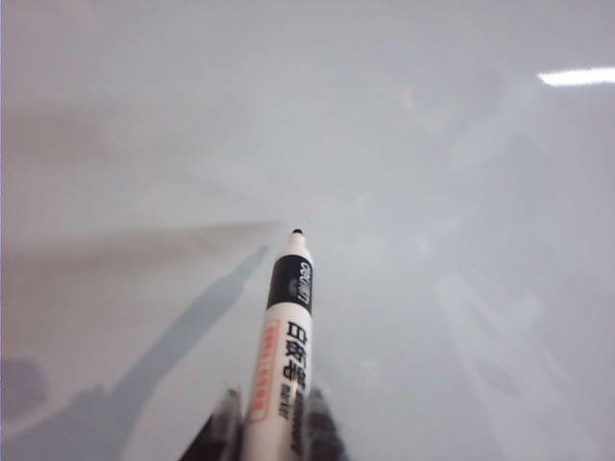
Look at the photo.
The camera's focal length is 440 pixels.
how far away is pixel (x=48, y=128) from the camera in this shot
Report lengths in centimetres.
23.6

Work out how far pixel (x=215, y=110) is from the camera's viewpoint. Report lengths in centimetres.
23.3

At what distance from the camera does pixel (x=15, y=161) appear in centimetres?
23.4

